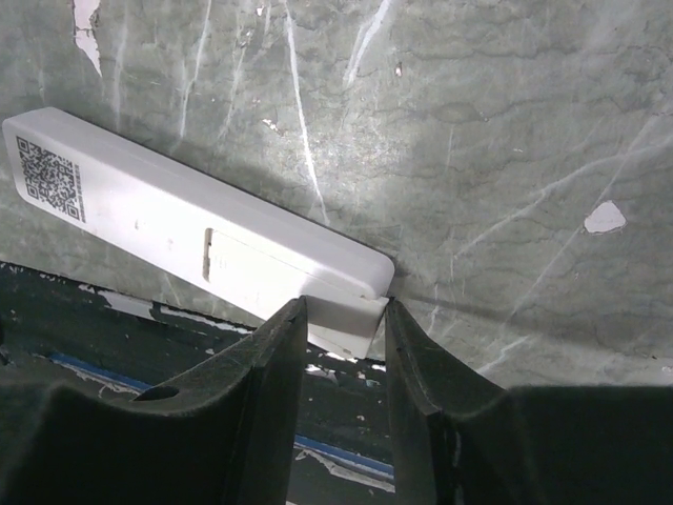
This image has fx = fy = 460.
**Question:** Length of the straight line joining point (483, 358) and point (19, 303) in cm? No need to be exact.
**Answer:** approximately 26 centimetres

**Question:** Range to point (416, 121) in cm? No need to be exact.
**Answer:** approximately 13 centimetres

**Question:** Which object lies further away from the lens, point (90, 475) or point (483, 358)?
**Answer:** point (483, 358)

